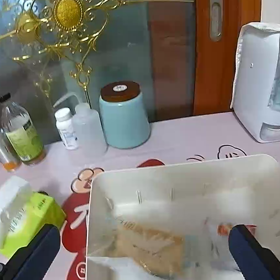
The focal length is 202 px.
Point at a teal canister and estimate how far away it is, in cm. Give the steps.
Pixel: (124, 116)
Edge pixels: (100, 120), (145, 110)
Apparent span = sqrt((145 - 100)**2 + (120 - 110)**2) = 46 px
Physical span ~ 10.3 cm
Distance from the camera = focal length * physical span / apparent span = 202 * 10.3 / 46 = 45.2 cm
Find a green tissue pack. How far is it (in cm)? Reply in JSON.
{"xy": [23, 216], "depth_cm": 28.3}
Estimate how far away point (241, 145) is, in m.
0.46
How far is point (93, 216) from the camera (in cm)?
27.3
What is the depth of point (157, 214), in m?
0.35
